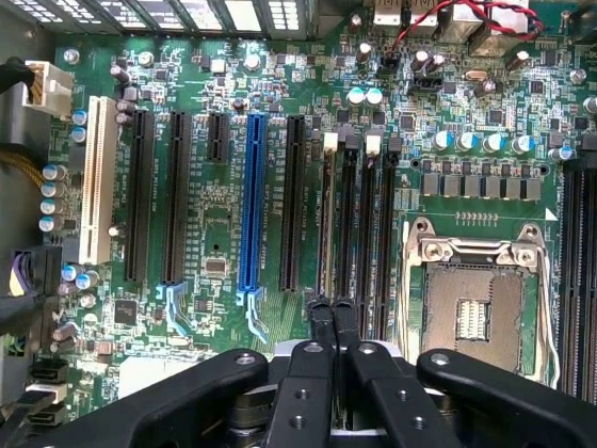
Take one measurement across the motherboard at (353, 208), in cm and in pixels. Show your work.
Actual size ≈ 27.1 cm
Opposite edges: (42, 223), (564, 198)
Size in the image = √((564 - 42)² + (223 - 198)²) = 523 px
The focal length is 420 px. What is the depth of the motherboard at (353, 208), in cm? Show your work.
Depth = focal length × actual size / size in the image = 420 × 27.1 / 523 = 21.8 cm
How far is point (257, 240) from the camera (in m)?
0.215
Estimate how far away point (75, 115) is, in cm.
21.9
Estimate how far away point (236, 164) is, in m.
0.223
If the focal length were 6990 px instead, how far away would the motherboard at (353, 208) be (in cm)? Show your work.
Depth = focal length × actual size / size in the image = 6990 × 27.1 / 523 = 362.2 cm
